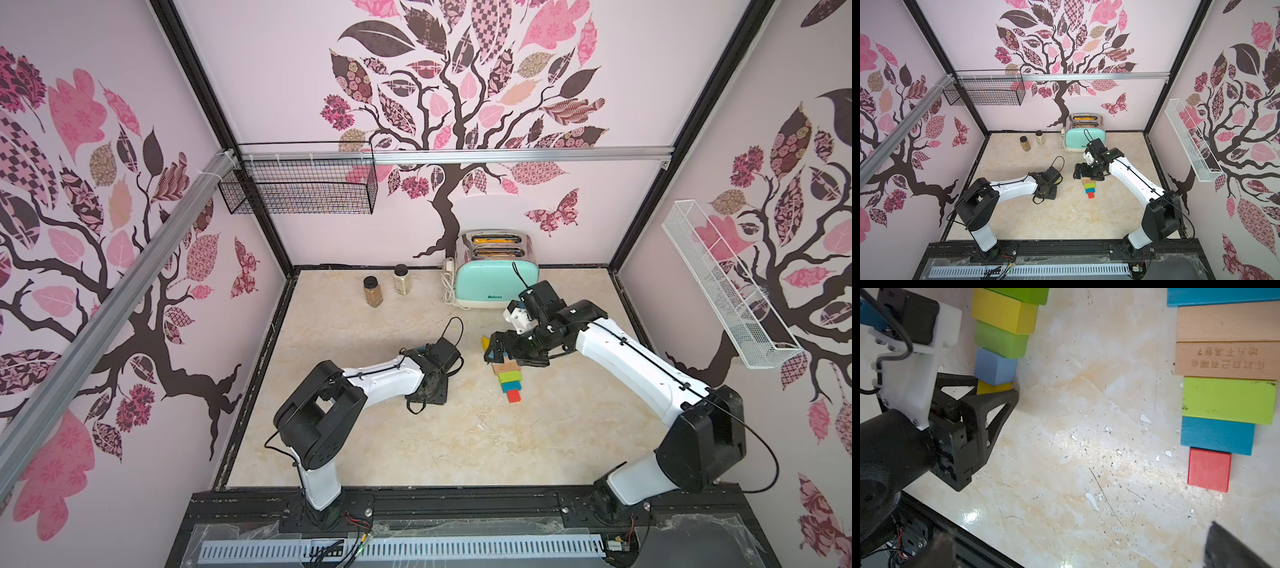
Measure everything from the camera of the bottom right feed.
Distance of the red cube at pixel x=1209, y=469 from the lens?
roughly 21.0 centimetres
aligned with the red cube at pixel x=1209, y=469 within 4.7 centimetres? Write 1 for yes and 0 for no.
0
